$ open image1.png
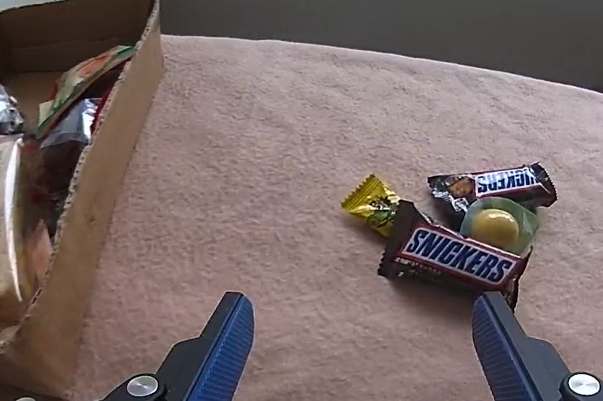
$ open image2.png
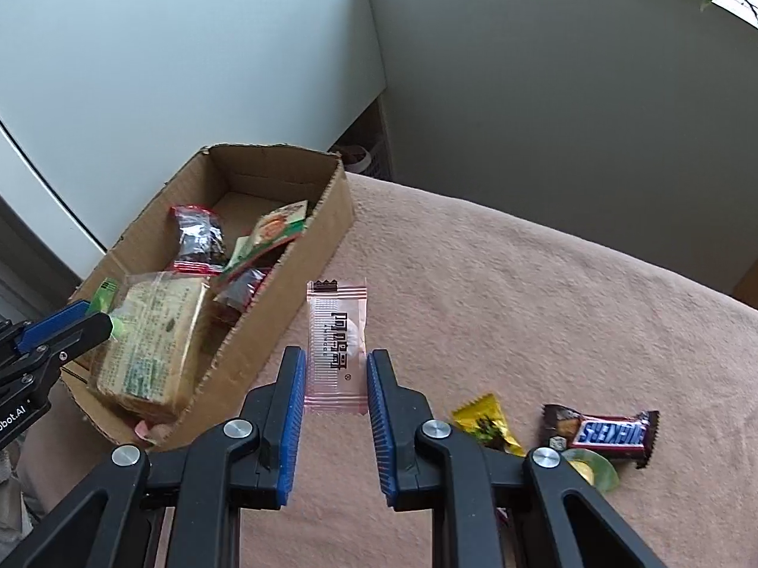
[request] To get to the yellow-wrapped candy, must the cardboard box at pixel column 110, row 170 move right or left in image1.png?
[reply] Right.
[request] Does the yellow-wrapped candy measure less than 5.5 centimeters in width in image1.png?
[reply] Yes.
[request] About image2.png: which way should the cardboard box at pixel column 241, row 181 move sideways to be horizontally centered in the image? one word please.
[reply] Right.
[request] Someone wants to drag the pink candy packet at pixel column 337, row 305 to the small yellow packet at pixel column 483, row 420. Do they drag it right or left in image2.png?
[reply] Right.
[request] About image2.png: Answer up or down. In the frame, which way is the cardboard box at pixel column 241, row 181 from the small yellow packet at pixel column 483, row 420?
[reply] Up.
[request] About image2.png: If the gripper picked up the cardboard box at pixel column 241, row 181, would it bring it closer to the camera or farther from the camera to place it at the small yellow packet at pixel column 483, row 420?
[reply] Closer.
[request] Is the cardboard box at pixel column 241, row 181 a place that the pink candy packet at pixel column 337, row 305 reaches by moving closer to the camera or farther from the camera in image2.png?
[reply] Farther.
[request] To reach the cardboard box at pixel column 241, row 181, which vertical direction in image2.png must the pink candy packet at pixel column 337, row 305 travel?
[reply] Up.
